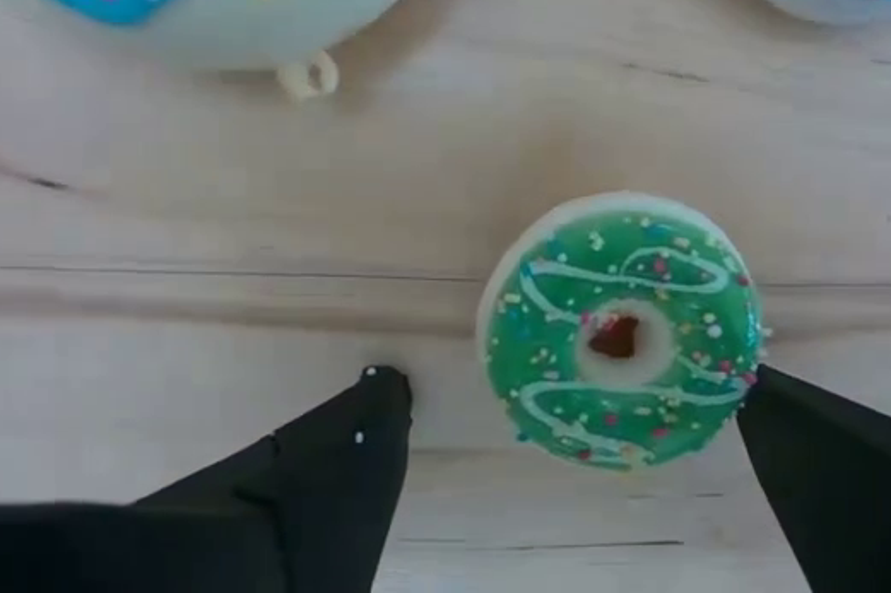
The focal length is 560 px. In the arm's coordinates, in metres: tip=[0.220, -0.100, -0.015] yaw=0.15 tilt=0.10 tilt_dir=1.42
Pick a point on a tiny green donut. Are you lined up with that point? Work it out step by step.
Tiny green donut: pixel (625, 260)
Spot straight below the gripper: (573, 385)
Gap right in the picture ≈ 0.005 m
Gap up in the picture ≈ 0.029 m
Picture right, in the arm's axes = (cos(yaw), sin(yaw)) = (cos(0.15), sin(0.15)) = (0.989, 0.149)
Picture up, in the arm's axes = (-sin(yaw), cos(yaw)) = (-0.149, 0.989)
Move = gap right × picture right + gap up × picture up = 0.005 × (0.989, 0.149) + 0.029 × (-0.149, 0.989) = (0.001, 0.029) m
Goal = tip + move = (0.220, -0.100) + (0.001, 0.029) = (0.221, -0.071) m
Distance to move = √(0.001² + 0.029²) = 0.029 m
Lined up (within 0.02 m)? 0.029 ≥ 0.02, so no
